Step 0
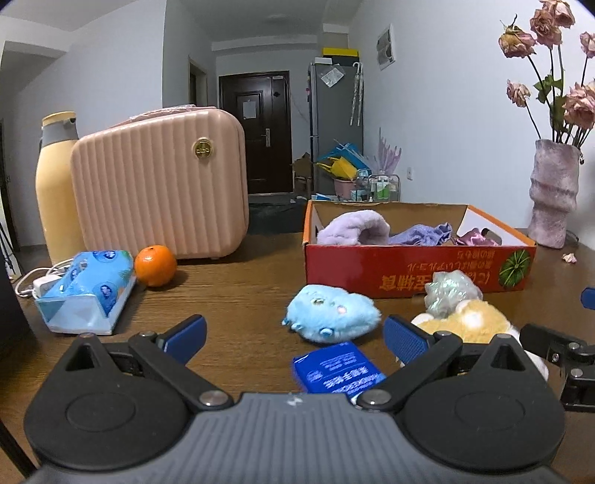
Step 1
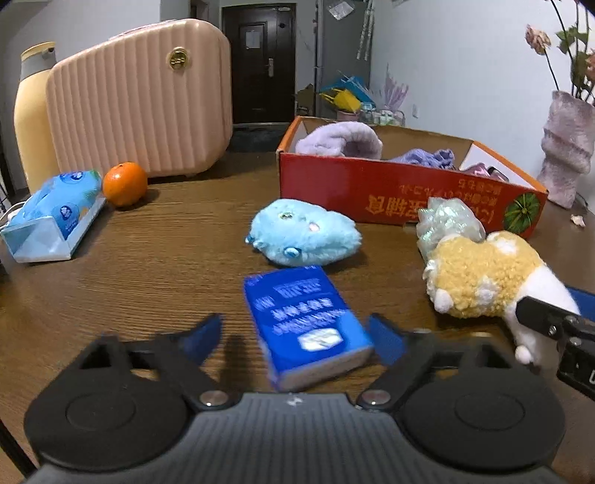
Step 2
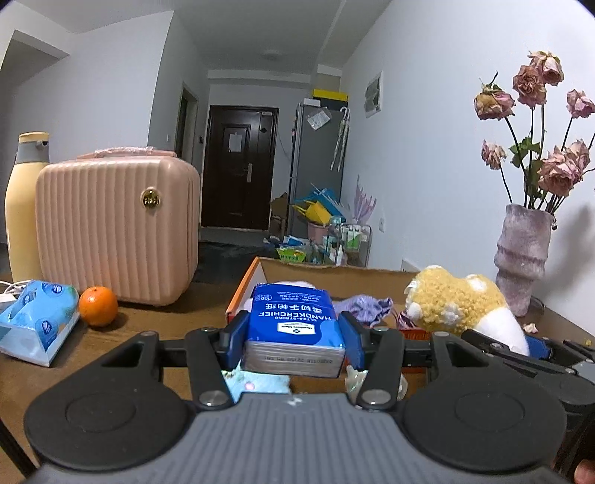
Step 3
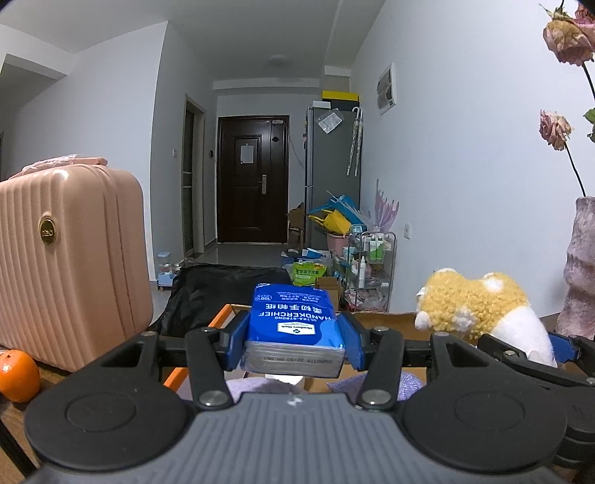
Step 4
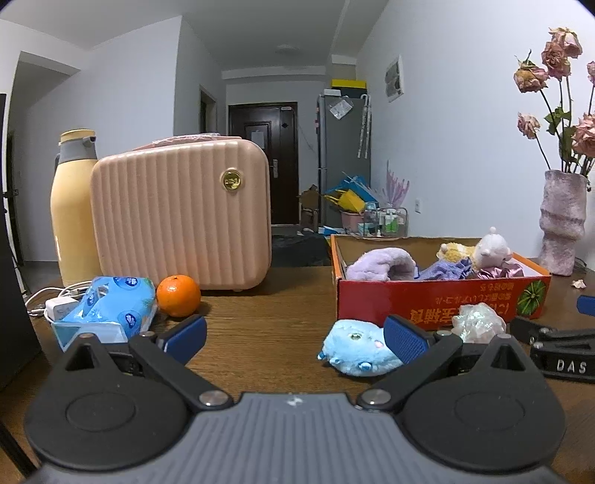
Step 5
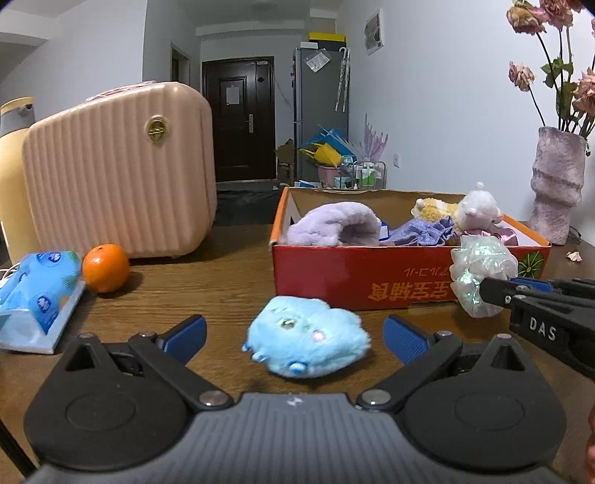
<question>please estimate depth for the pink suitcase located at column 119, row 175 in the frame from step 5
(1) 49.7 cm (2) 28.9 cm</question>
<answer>2</answer>
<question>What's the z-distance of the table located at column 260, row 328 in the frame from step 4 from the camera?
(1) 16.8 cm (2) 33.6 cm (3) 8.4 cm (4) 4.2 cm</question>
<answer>2</answer>
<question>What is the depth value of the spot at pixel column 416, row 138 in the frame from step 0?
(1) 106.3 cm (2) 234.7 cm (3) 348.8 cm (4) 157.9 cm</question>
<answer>4</answer>
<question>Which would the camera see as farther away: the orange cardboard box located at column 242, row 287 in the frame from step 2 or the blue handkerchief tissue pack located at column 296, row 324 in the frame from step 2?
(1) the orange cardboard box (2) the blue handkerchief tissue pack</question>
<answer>1</answer>
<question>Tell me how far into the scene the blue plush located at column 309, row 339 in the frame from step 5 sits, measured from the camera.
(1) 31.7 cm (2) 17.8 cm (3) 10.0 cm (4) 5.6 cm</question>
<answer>2</answer>
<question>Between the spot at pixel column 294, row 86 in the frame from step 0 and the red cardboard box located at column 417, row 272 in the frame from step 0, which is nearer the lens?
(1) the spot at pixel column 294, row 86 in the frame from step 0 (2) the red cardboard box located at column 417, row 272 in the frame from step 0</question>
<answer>2</answer>
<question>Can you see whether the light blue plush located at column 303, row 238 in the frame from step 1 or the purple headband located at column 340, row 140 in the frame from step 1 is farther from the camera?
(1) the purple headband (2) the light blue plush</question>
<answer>1</answer>
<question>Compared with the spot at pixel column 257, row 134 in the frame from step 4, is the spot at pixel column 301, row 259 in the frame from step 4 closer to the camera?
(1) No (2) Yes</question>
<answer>2</answer>
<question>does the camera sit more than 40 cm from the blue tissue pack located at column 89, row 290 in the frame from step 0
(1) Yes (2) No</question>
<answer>2</answer>
